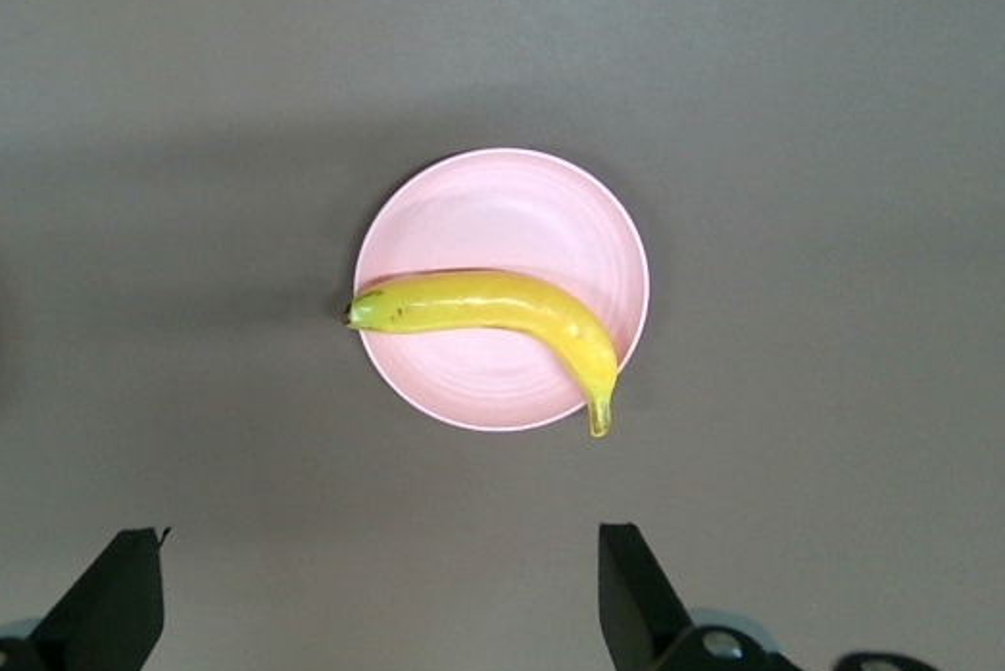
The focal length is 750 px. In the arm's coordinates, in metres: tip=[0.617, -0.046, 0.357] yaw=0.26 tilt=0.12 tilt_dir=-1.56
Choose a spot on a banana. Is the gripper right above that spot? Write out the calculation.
Banana: pixel (465, 298)
Going straight down, the gripper lands at: (423, 236)
Offset right in the picture ≈ 0.028 m
Offset up in the picture ≈ -0.035 m
Picture right, in the arm's axes = (cos(yaw), sin(yaw)) = (cos(0.26), sin(0.26)) = (0.966, 0.257)
Picture up, in the arm's axes = (-sin(yaw), cos(yaw)) = (-0.257, 0.966)
Move = offset right × picture right + offset up × picture up = 0.028 × (0.966, 0.257) + (-0.035) × (-0.257, 0.966) = (0.036, -0.027) m
New position = tip + move = (0.617, -0.046) + (0.036, -0.027) = (0.653, -0.073) m
Distance to move = √(0.036² + (-0.027)²) = 0.045 m
Lined up (within 0.02 m)? 0.045 ≥ 0.02, so no
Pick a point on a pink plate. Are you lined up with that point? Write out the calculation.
Pink plate: pixel (512, 208)
Going straight down, the gripper lands at: (423, 236)
Offset right in the picture ≈ 0.061 m
Offset up in the picture ≈ 0.018 m
Picture right, in the arm's axes = (cos(yaw), sin(yaw)) = (cos(0.26), sin(0.26)) = (0.966, 0.257)
Picture up, in the arm's axes = (-sin(yaw), cos(yaw)) = (-0.257, 0.966)
Move = offset right × picture right + offset up × picture up = 0.061 × (0.966, 0.257) + 0.018 × (-0.257, 0.966) = (0.054, 0.033) m
New position = tip + move = (0.617, -0.046) + (0.054, 0.033) = (0.671, -0.013) m
Distance to move = √(0.054² + 0.033²) = 0.063 m
Lined up (within 0.02 m)? 0.063 ≥ 0.02, so no
